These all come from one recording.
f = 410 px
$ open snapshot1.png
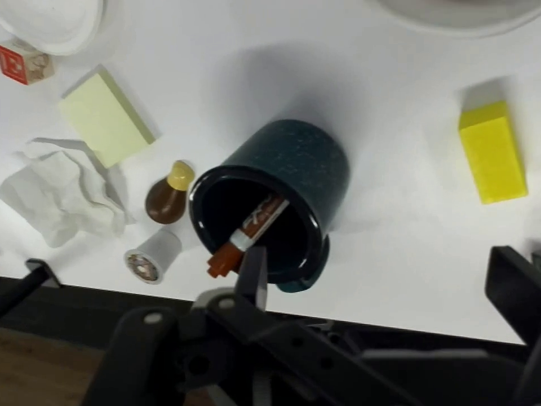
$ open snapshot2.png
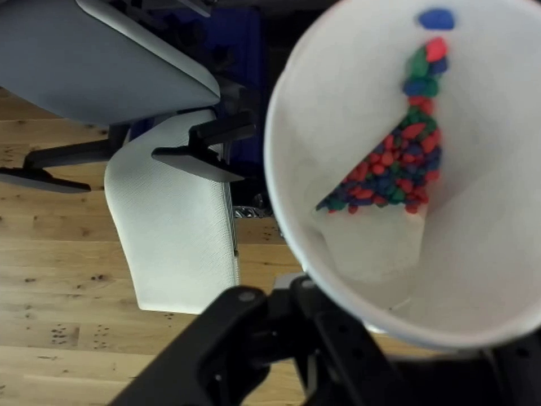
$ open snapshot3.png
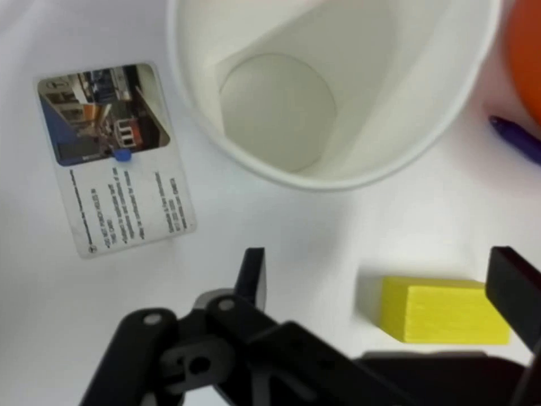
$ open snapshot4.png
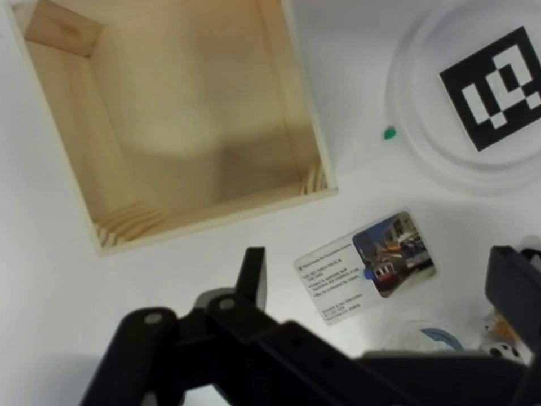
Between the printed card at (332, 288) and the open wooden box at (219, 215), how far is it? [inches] 4.2 inches
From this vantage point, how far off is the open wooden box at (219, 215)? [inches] 8.4 inches
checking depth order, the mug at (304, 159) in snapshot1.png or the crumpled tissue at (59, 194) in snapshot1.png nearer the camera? the mug
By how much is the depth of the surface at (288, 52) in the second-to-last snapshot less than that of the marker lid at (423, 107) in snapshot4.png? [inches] 1.6 inches
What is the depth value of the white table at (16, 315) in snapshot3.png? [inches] 7.5 inches
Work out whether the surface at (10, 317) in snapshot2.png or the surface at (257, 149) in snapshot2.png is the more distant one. the surface at (10, 317) in snapshot2.png
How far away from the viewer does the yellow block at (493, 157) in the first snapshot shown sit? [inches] 10.1 inches
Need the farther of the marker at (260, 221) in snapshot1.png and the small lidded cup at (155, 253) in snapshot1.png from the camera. the small lidded cup
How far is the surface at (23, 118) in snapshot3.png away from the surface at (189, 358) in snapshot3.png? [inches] 5.8 inches
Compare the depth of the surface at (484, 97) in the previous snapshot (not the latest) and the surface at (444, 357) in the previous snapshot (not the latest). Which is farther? the surface at (484, 97) in the previous snapshot (not the latest)
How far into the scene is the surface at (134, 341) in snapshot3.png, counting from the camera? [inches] 3.8 inches
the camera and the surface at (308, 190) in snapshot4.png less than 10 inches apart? yes
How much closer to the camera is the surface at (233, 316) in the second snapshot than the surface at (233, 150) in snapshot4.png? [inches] 6.3 inches
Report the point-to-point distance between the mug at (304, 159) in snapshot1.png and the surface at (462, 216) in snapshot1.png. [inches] 5.5 inches
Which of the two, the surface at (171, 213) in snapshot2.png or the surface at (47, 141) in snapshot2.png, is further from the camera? the surface at (47, 141) in snapshot2.png
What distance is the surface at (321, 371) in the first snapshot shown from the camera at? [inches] 3.1 inches
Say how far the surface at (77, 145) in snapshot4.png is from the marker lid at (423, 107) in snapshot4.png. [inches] 7.9 inches
